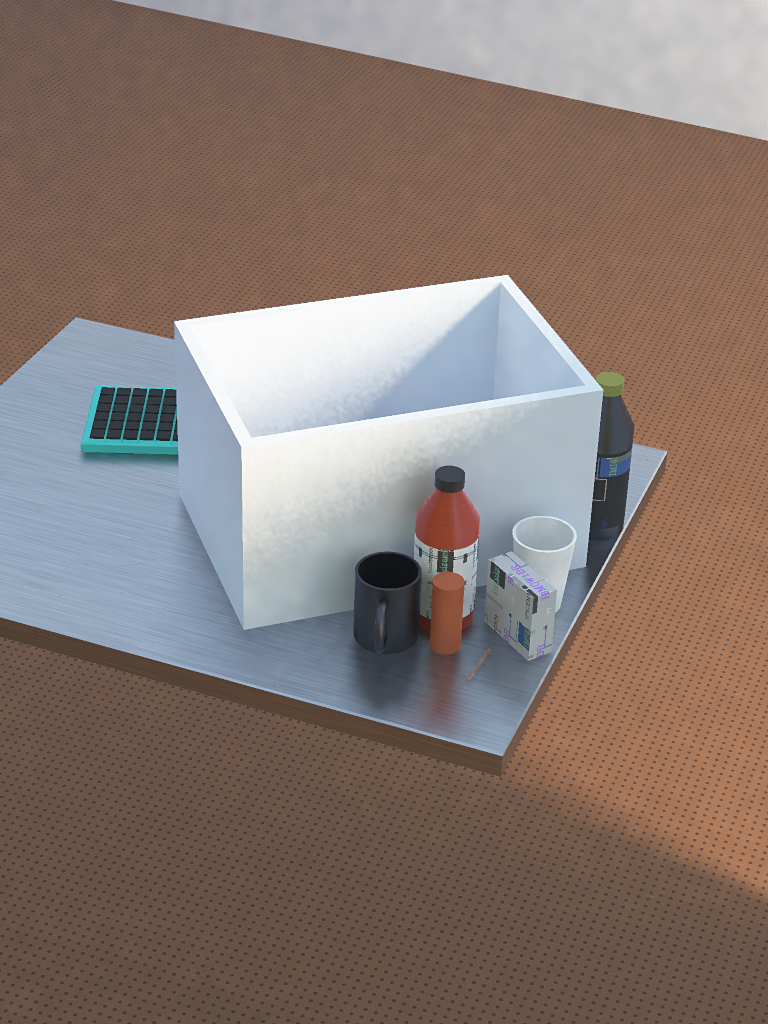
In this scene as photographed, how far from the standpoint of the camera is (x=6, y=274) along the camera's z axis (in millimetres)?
4230

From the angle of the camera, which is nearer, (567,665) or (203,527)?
(203,527)

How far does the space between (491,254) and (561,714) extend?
149.3 cm

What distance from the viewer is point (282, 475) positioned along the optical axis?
2055mm

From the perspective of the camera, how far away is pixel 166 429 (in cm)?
242.8

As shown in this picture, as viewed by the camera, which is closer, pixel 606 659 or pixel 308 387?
pixel 308 387

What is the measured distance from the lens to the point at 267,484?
205.5 cm

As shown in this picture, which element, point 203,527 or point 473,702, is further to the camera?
point 203,527

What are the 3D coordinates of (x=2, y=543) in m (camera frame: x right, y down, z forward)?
(-0.410, 0.034, 2.259)

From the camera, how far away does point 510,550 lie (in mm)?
2205

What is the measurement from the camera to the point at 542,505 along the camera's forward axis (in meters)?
2.19

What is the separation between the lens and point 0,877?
2.81 metres

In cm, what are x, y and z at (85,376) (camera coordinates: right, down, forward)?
(-36.3, -16.5, 255.6)

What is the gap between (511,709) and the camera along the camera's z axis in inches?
80.70

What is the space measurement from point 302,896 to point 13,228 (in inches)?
81.08

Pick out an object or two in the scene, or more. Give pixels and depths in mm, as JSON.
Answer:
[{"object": "mug", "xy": [387, 602], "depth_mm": 2076}, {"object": "bottle", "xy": [447, 540], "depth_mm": 2085}]

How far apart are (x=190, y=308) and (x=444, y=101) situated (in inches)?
46.51

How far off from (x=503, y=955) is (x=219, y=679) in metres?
0.82
